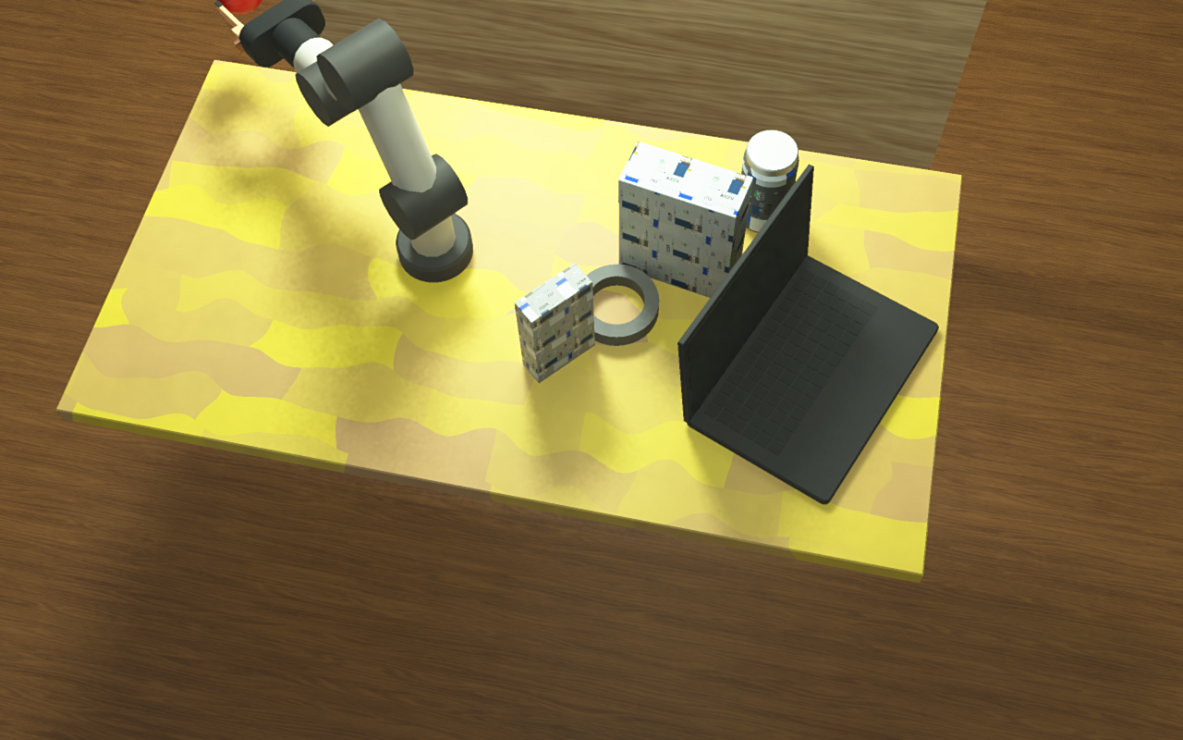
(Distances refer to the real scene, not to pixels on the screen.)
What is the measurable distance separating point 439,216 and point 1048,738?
1.350 m

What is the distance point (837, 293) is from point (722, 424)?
0.838 ft

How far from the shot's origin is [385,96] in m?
1.589

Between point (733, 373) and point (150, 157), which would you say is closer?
point (733, 373)

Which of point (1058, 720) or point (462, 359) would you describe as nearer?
point (462, 359)

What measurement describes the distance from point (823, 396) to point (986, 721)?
831mm

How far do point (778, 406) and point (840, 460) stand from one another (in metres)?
0.106

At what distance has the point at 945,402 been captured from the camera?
8.160ft

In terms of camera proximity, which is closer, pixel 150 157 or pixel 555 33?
pixel 555 33

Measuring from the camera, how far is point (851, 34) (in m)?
2.157

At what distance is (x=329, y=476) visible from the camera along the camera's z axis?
2442 millimetres

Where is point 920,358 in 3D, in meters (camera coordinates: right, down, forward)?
(0.434, -0.015, 1.729)

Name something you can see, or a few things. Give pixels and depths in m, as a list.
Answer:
- box (555, 322): 1.636 m

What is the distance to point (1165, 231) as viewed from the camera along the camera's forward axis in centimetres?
266.0

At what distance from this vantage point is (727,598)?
7.592ft

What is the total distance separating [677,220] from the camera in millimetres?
1664

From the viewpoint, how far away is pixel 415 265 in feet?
5.862

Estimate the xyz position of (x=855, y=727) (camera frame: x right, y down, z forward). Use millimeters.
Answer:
(444, 601, 2202)
